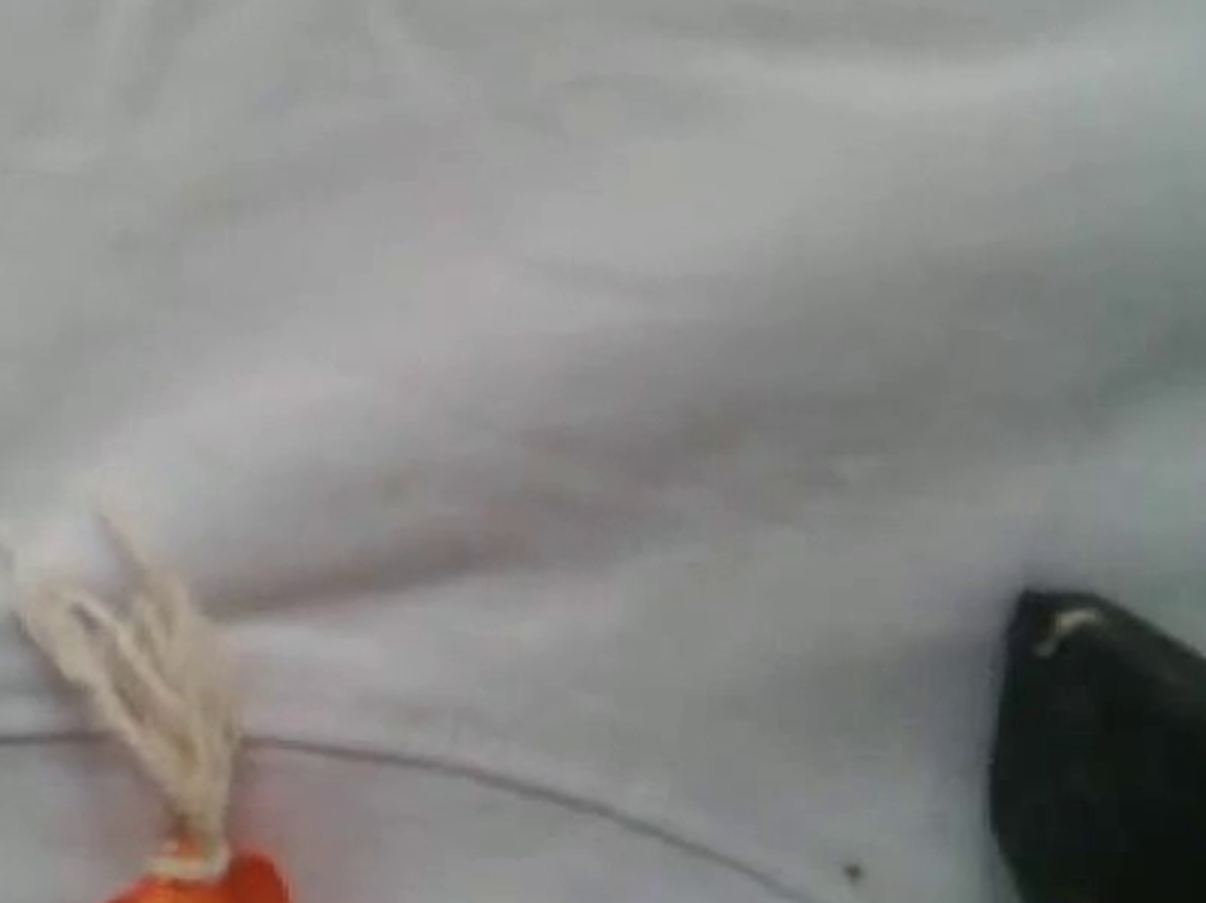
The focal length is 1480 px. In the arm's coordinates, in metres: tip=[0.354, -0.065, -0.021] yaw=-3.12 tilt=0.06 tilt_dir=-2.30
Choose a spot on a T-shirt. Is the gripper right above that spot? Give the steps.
T-shirt: pixel (624, 242)
Where the gripper would land: (436, 698)
Error right in the picture ≈ 0.013 m
Error up in the picture ≈ 0.040 m
Picture right, in the arm's axes = (cos(yaw), sin(yaw)) = (cos(-3.12), sin(-3.12)) = (-1.000, -0.022)
Picture up, in the arm's axes = (-sin(yaw), cos(yaw)) = (0.022, -1.000)
Move = error right * picture right + error up * picture up = 0.013 * (-1.000, -0.022) + 0.040 * (0.022, -1.000) = (-0.012, -0.040) m
Goal = tip + move = (0.354, -0.065) + (-0.012, -0.040) = (0.342, -0.105) m
Length of the move = sqrt((-0.012)^2 + (-0.040)^2) = 0.042 m
Lined up (within 0.02 m)? 0.042 >= 0.02, so no
